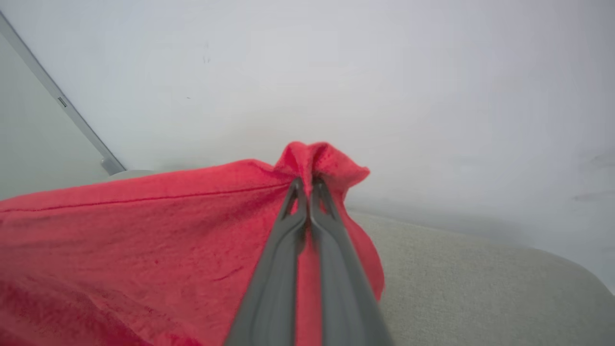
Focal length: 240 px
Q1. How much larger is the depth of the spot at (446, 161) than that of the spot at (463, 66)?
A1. 0.107 metres.

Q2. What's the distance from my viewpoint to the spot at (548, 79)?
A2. 0.327 metres.

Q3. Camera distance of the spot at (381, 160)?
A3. 0.518 metres.

